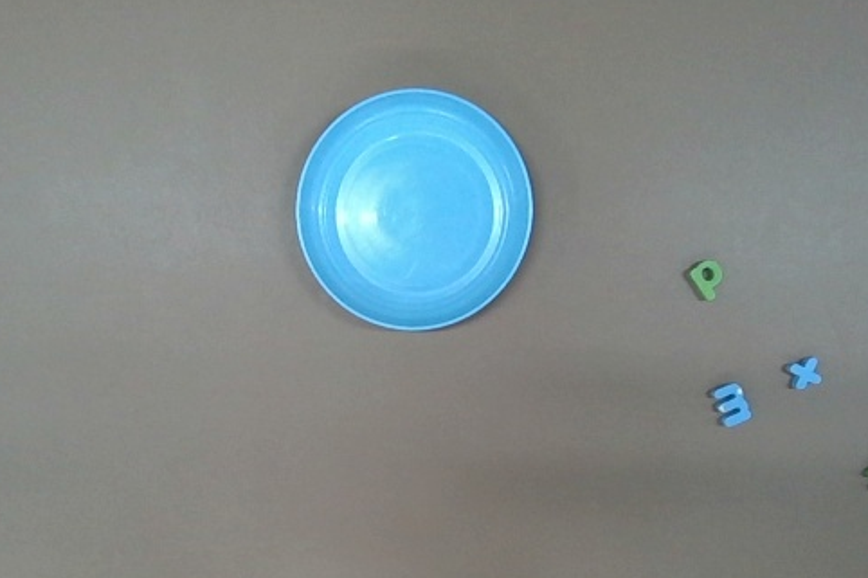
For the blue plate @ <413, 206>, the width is 19.9 centimetres.
